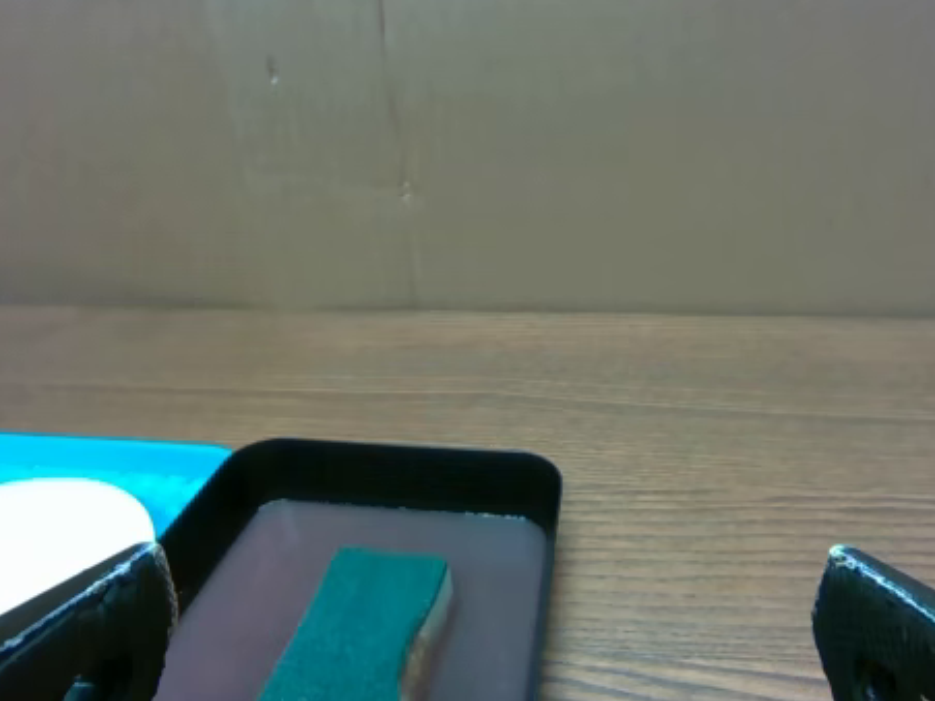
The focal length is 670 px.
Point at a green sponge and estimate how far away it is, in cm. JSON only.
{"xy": [352, 664], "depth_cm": 25.6}
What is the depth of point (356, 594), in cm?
29.0
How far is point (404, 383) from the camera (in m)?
0.525
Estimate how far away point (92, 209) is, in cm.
66.5
